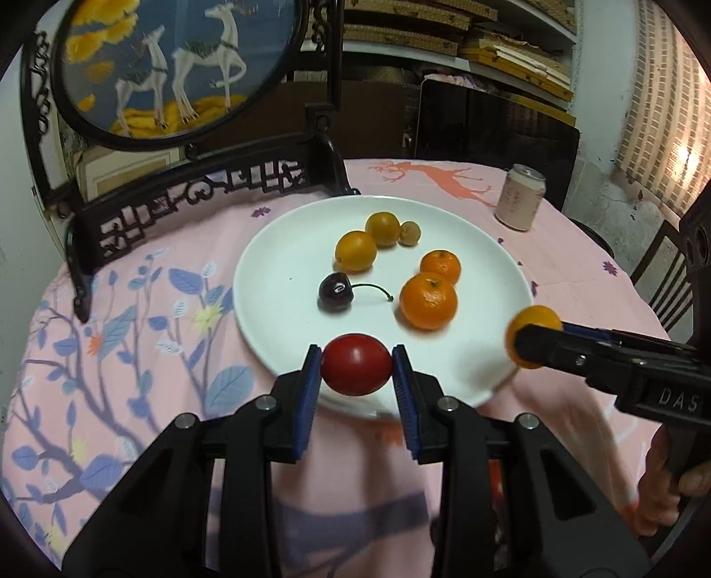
What's the distance from my viewpoint to the tomato at pixel (x=357, y=366)?
1) 218 millimeters 2) 107 millimeters
Answer: 2) 107 millimeters
Depth ordering question: the pink tablecloth at pixel (x=142, y=338) in front of point (x=327, y=349) relative to the camera?
1) No 2) Yes
Answer: 1) No
Which of point (x=556, y=186) or point (x=458, y=146) is the shorter distance from the camera?
1) point (x=556, y=186) 2) point (x=458, y=146)
Answer: 2) point (x=458, y=146)
distance camera point (x=507, y=381)
1) 144 millimeters 2) 342 millimeters 3) 94 millimeters 4) 222 millimeters
Answer: 1) 144 millimeters
Compared with point (x=315, y=135), is point (x=527, y=149) closer to the camera?
1) No 2) Yes
Answer: 1) No
Find the depth of point (x=529, y=90).
1) 1651 millimeters 2) 882 millimeters
Answer: 2) 882 millimeters
distance from the pink tablecloth at pixel (x=142, y=338) to point (x=507, y=381)?
1) 79 millimeters 2) 282 millimeters 3) 149 millimeters
Answer: 2) 282 millimeters
